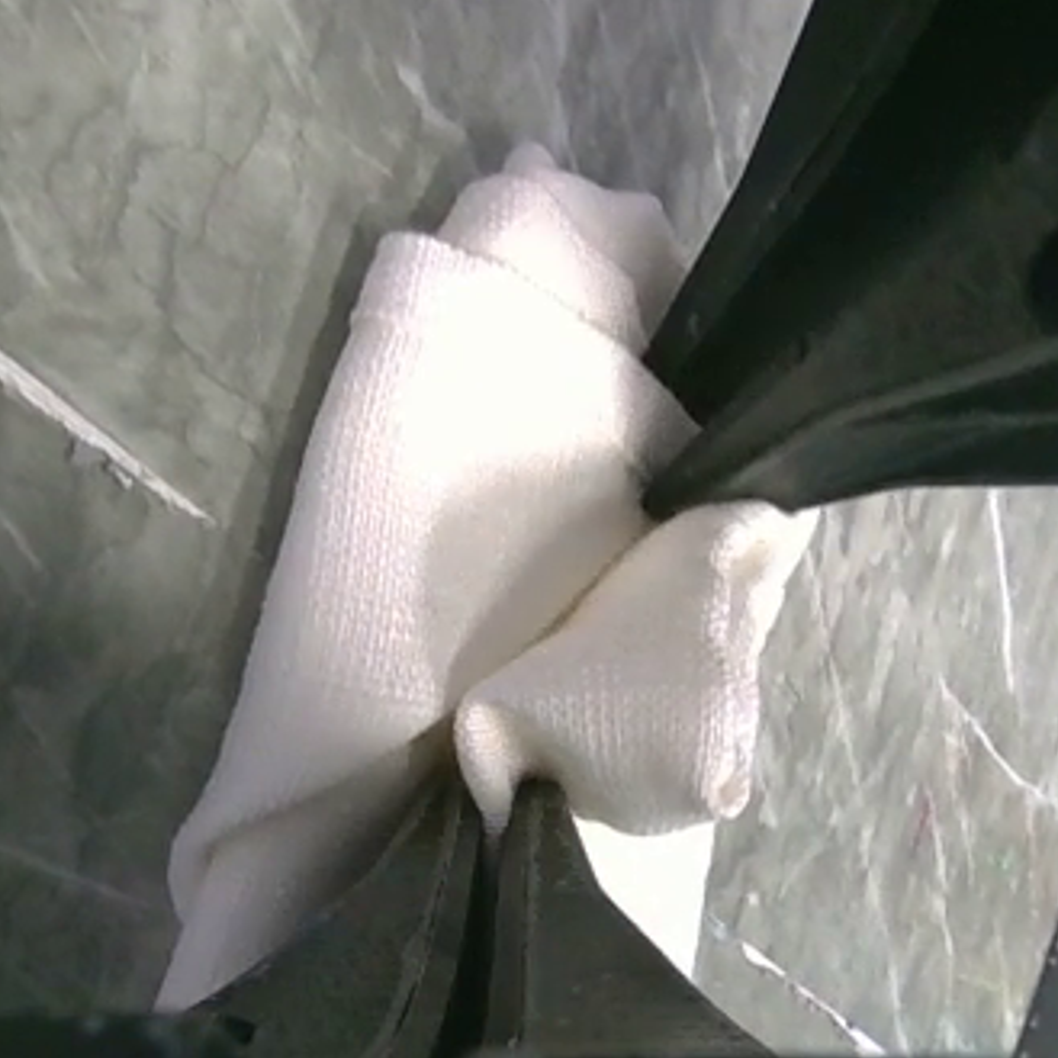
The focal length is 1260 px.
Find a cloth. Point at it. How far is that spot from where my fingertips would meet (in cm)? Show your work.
Where the fingertips would meet: pixel (504, 811), depth ≈ 14.9 cm
Cloth: pixel (477, 596), depth ≈ 13.6 cm
Forward = object depth - fingertip depth = 13.6 - 14.9 = -1.3 cm
Right of the fingertips ≈ -0.2 cm
Down from the fingertips ≈ -2.5 cm
Total distance = √(forward² + right² + down²) = √((-1.3)² + (-0.2)² + (-2.5)²) = 2.8 cm
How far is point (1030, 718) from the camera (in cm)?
33.4
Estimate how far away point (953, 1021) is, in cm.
32.7
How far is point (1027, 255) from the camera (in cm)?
9.7
